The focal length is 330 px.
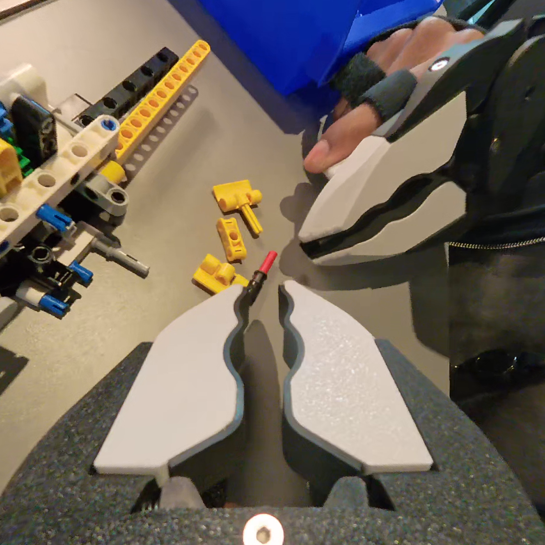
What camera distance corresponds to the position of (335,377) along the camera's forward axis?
0.263 feet

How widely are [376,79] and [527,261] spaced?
175mm

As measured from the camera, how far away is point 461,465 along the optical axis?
59 millimetres

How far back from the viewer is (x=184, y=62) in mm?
181

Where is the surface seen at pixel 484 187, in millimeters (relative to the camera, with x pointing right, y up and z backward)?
(113, 42, -185)

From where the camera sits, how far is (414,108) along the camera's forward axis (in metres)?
0.149

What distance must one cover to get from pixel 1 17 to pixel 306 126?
173mm

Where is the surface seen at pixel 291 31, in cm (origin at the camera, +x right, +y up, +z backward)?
(1.1, 14.0, -21.8)

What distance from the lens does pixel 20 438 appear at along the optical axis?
102mm

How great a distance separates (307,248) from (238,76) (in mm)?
136

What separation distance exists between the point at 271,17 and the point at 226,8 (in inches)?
1.44

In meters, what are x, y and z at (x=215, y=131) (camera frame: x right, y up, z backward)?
(-0.034, 0.079, -0.205)

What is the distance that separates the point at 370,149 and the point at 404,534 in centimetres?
14.6

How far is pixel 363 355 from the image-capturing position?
87 mm

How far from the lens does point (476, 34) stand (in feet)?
0.584

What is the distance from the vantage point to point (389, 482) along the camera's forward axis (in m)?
0.056

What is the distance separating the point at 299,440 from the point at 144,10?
0.838 ft

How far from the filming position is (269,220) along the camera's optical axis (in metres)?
0.197
